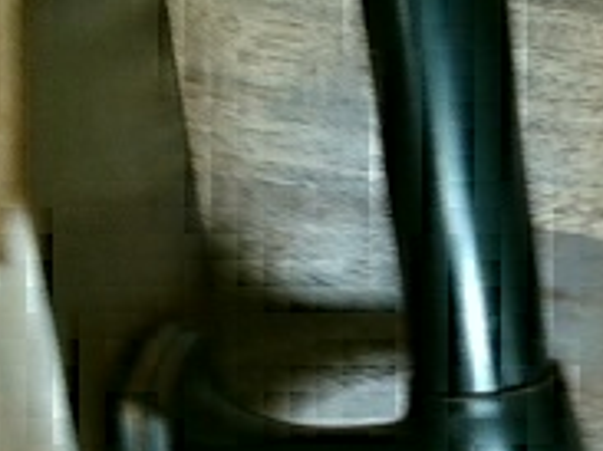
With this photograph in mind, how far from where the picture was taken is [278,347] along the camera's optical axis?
0.213 meters

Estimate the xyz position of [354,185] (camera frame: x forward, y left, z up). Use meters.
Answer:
(0.207, -0.011, 0.008)

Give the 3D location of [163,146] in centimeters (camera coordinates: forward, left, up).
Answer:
(19.2, 2.5, 1.5)

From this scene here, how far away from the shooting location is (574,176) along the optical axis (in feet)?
0.663

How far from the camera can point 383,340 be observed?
211 mm

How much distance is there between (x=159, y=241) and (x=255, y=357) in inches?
1.66

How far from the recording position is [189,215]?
203 mm

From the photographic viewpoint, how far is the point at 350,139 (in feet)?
0.675

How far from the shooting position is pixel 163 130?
0.633 feet

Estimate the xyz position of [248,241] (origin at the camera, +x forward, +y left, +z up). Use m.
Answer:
(0.210, 0.011, -0.003)

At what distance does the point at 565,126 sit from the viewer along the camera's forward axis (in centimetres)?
20.1

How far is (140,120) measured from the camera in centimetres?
18.0

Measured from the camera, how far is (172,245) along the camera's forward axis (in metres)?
0.191
